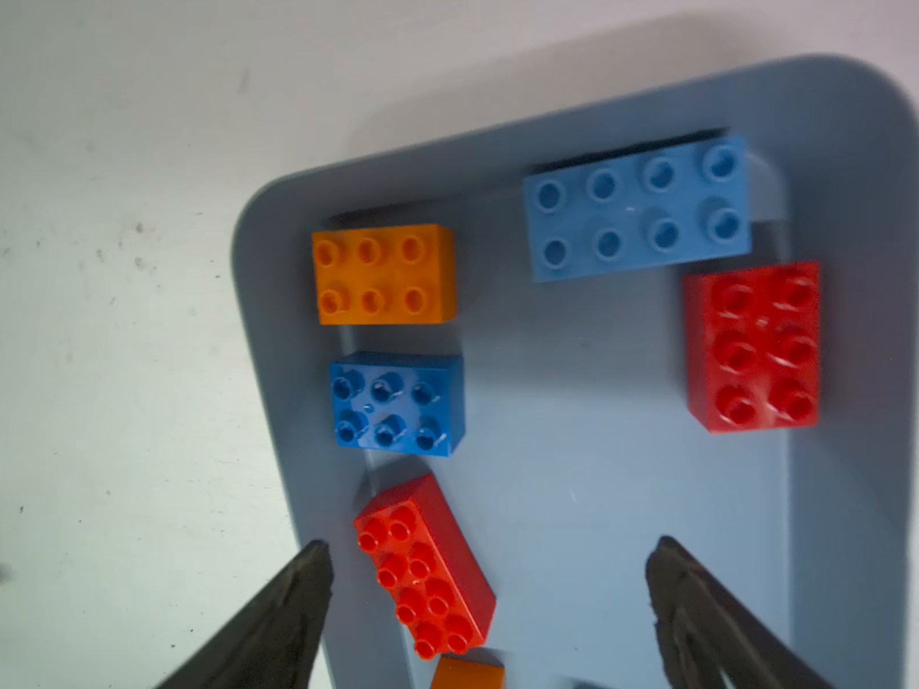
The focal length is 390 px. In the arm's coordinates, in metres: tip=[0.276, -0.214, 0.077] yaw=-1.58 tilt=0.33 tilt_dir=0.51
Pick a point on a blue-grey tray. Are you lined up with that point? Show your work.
Blue-grey tray: pixel (605, 447)
Spot straight below the gripper: (520, 439)
Error right in the image ≈ 0.033 m
Error up in the image ≈ -0.001 m
Image right, in the arm's axes = (cos(yaw), sin(yaw)) = (cos(-1.58), sin(-1.58)) = (-0.009, -1.000)
Image up, in the arm's axes = (-sin(yaw), cos(yaw)) = (1.000, -0.009)
Move = error right * image right + error up * image up = 0.033 * (-0.009, -1.000) + (-0.001) * (1.000, -0.009) = (-0.001, -0.033) m
Goal = tip + move = (0.276, -0.214) + (-0.001, -0.033) = (0.275, -0.247) m
Length of the move = sqrt((-0.001)^2 + (-0.033)^2) = 0.033 m
Lined up (within 0.02 m)? 0.033 >= 0.02, so no
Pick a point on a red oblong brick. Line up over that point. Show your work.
Red oblong brick: pixel (424, 567)
Spot straight below the gripper: (520, 439)
Error right in the image ≈ -0.037 m
Error up in the image ≈ -0.045 m
Image right, in the arm's axes = (cos(yaw), sin(yaw)) = (cos(-1.58), sin(-1.58)) = (-0.009, -1.000)
Image up, in the arm's axes = (-sin(yaw), cos(yaw)) = (1.000, -0.009)
Move = error right * image right + error up * image up = -0.037 * (-0.009, -1.000) + (-0.045) * (1.000, -0.009) = (-0.045, 0.037) m
Goal = tip + move = (0.276, -0.214) + (-0.045, 0.037) = (0.231, -0.177) m
Length of the move = sqrt((-0.045)^2 + 0.037^2) = 0.058 m
Lined up before the move (within 0.02 m)? 0.058 >= 0.02, so no
